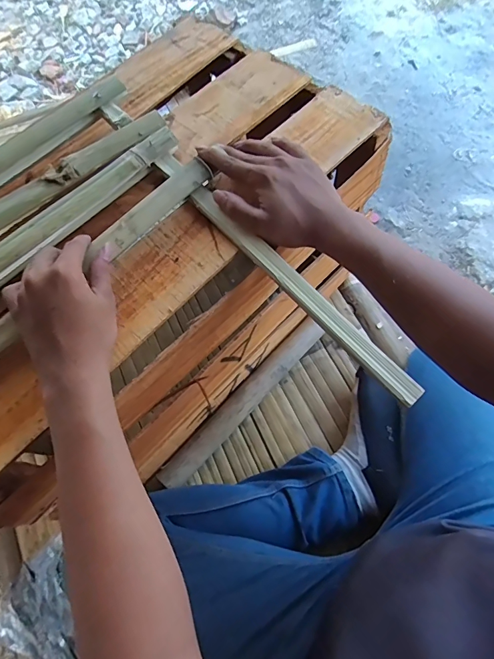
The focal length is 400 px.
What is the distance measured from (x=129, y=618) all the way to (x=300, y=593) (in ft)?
0.945

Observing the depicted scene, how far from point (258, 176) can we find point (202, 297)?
0.428 meters

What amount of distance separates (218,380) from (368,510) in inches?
11.42

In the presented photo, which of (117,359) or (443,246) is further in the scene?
(443,246)

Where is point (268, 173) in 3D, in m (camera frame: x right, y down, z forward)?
(0.021, -0.153, 0.393)

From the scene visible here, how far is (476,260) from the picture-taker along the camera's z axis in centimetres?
146.8

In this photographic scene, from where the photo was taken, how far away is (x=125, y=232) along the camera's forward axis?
0.404m

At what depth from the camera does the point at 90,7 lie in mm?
2056

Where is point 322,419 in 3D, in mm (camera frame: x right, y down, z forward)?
(132, 156, 695)

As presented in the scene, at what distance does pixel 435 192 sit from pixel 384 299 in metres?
1.442

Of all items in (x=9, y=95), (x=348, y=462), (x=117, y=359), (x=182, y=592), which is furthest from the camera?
(x=9, y=95)

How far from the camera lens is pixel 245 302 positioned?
0.461 meters

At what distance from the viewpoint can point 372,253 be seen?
37.5cm

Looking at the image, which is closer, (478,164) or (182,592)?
(182,592)

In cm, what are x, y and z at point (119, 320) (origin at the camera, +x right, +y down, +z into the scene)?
(-12.4, -0.9, 38.8)

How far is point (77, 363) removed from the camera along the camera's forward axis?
1.083 ft

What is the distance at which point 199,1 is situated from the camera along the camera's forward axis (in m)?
2.006

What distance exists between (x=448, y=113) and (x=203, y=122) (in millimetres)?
1664

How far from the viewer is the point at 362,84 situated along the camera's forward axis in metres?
1.746

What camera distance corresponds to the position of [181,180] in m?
0.418

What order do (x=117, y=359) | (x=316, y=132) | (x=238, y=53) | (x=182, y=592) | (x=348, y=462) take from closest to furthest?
1. (x=182, y=592)
2. (x=117, y=359)
3. (x=316, y=132)
4. (x=238, y=53)
5. (x=348, y=462)

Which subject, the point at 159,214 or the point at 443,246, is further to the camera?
the point at 443,246

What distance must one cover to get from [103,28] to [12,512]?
2.381 meters
